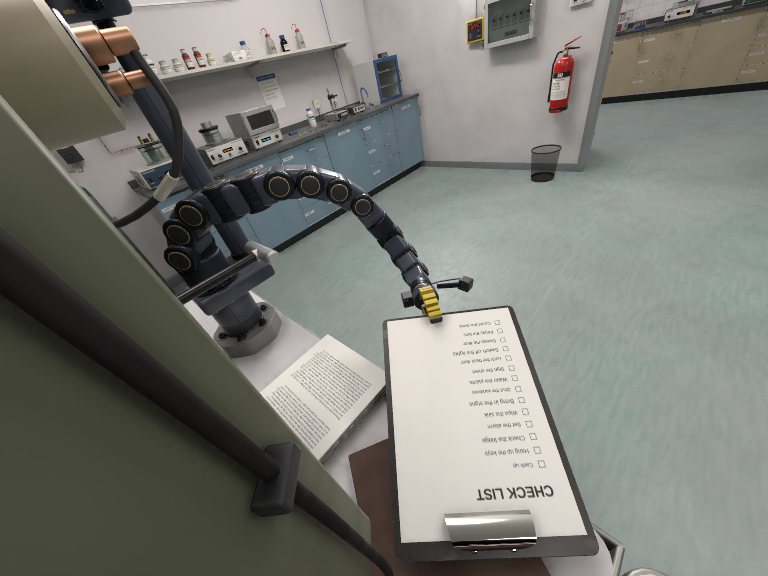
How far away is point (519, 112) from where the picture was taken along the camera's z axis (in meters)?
2.91

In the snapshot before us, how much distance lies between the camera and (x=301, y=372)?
24.09 inches

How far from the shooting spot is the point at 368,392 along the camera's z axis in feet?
1.77

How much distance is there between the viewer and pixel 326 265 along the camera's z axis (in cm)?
247.4

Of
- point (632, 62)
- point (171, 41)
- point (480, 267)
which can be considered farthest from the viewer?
point (632, 62)

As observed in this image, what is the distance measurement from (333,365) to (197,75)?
3.08 metres

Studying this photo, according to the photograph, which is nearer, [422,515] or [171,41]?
[422,515]

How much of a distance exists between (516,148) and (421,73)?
1.43 m

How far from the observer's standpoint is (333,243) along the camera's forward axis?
277.3 centimetres

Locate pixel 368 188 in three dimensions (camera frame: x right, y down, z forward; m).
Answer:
(-0.184, -1.182, 3.377)

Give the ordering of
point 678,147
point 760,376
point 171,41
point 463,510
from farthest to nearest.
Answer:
point 678,147
point 171,41
point 760,376
point 463,510

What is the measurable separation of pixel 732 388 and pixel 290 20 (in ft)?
13.71

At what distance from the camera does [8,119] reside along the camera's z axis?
0.07 m

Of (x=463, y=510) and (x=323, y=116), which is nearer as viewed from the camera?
(x=463, y=510)

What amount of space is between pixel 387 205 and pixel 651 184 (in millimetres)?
2362

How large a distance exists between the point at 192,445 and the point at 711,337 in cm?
194.0

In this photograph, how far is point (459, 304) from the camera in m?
1.77

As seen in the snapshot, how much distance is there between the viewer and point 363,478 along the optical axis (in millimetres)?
440

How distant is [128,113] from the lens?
2208 millimetres

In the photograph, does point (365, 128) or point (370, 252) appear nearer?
point (370, 252)

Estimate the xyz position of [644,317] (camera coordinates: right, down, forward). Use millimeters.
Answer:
(1305, 148, 1424)

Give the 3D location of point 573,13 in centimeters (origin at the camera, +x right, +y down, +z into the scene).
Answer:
(151.9, -220.1, 227.9)

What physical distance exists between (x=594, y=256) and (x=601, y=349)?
0.79m
